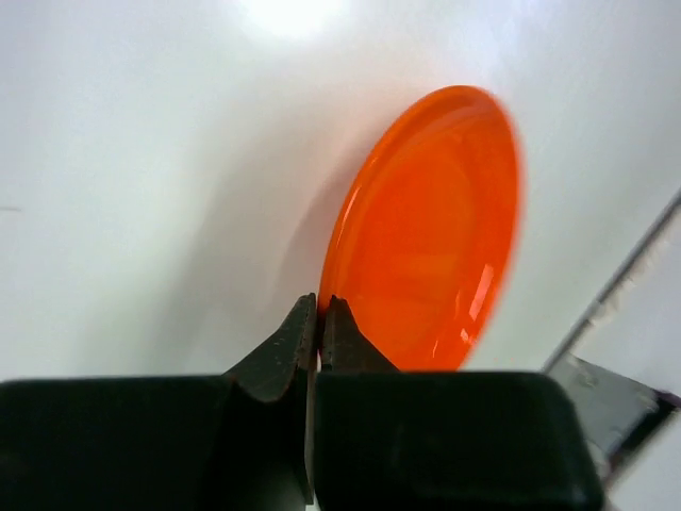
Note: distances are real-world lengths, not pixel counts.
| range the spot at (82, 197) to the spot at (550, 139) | 23 cm. |
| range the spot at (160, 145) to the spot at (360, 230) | 10 cm. |
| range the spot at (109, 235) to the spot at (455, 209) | 17 cm. |
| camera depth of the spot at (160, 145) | 18 cm. |
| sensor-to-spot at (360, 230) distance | 18 cm. |
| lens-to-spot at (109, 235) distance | 20 cm. |
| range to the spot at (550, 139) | 21 cm. |
